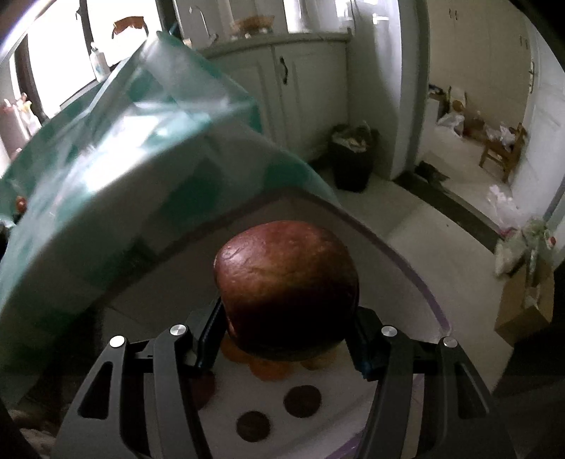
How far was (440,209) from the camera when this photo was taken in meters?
0.921

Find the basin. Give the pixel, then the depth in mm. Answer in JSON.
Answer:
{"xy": [417, 282], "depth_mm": 171}

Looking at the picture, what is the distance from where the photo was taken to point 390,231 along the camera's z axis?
87.9 centimetres

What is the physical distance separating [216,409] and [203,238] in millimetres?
223

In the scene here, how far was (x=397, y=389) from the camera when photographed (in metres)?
0.044

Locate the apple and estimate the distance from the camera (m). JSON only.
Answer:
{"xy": [286, 293], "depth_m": 0.071}

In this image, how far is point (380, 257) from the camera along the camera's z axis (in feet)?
0.681

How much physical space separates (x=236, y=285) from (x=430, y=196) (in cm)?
125.5

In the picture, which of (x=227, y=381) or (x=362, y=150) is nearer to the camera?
(x=227, y=381)

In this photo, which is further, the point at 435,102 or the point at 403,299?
the point at 435,102

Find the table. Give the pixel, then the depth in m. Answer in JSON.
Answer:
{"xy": [117, 184], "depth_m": 0.124}

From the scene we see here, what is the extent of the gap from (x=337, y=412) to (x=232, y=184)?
0.282 meters

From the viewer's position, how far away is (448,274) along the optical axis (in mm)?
691

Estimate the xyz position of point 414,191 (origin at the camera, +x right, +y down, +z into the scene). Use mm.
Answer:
(717, -231, 1029)

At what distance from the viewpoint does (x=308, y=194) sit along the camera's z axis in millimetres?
262

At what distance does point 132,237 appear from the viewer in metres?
0.148

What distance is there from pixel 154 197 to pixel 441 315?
0.842 feet

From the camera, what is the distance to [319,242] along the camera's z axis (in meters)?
0.082

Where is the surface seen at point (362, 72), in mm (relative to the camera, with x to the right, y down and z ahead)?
(389, -804, 808)

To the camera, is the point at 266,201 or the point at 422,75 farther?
the point at 422,75
